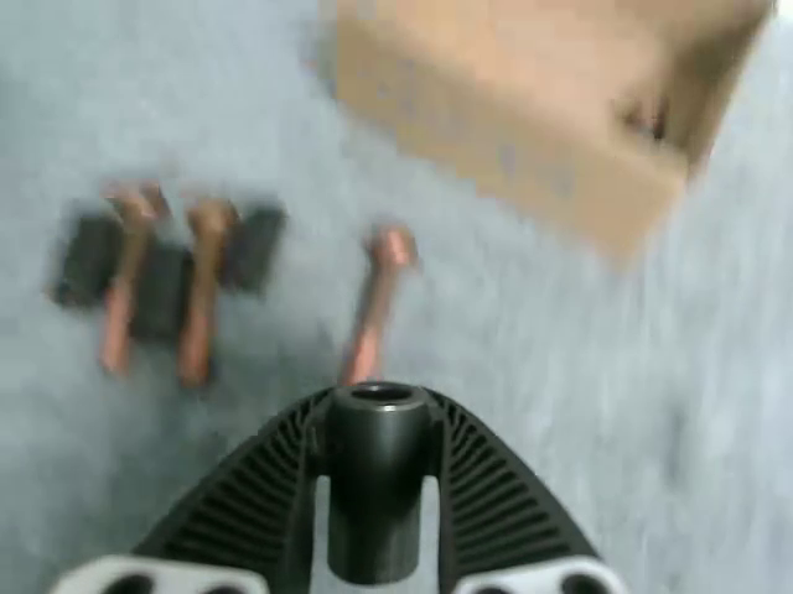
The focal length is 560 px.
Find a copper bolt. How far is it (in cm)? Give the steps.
Pixel: (213, 217)
Endpoints: (202, 383), (214, 199)
Size in the image = √((214 - 202)² + (383 - 199)²) = 184 px
Physical size ≈ 7.0 cm
Depth = focal length · physical size / size in the image = 560 · 7.0 / 184 = 21.3 cm
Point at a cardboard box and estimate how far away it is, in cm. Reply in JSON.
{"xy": [439, 73], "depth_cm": 21.3}
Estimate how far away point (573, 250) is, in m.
0.236
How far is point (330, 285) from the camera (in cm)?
21.6
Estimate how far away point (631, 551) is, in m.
0.179
